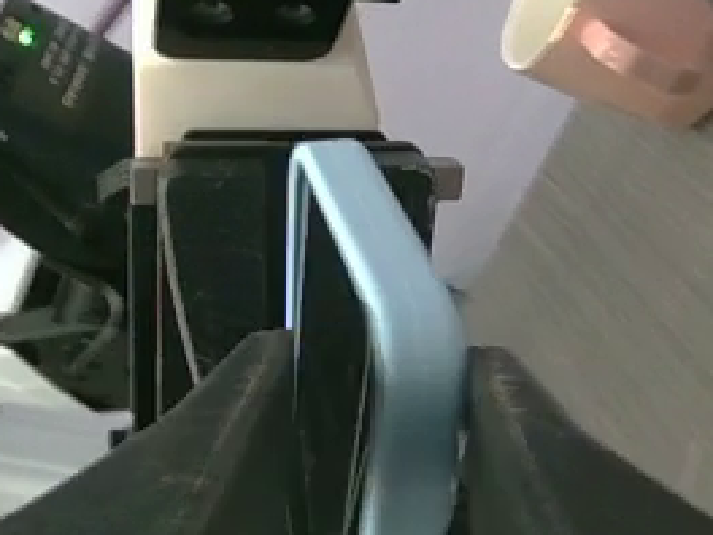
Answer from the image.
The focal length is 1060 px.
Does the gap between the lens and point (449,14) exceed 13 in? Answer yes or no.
yes

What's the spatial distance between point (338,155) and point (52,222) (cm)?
16.8 cm

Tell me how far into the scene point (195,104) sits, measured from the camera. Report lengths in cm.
24.9 cm

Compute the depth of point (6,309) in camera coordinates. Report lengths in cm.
39.4 cm

